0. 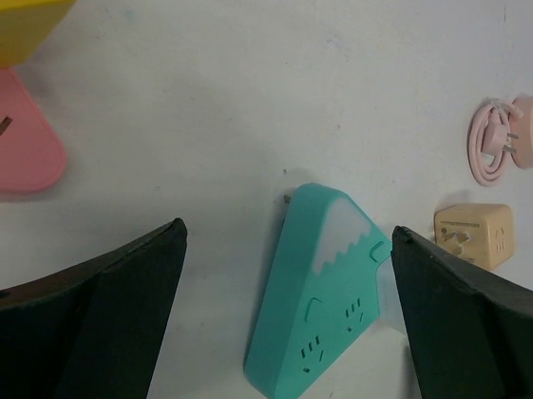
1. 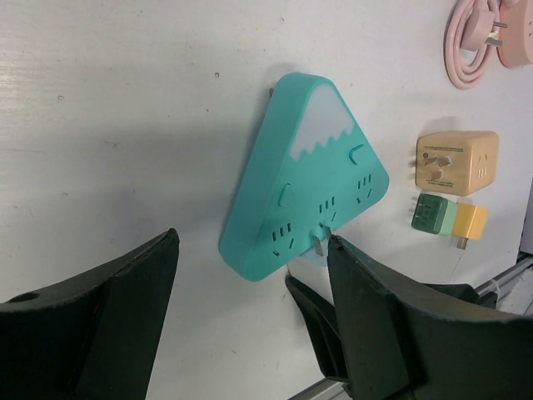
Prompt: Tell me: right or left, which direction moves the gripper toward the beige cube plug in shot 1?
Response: Right

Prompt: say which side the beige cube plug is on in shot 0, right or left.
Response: Right

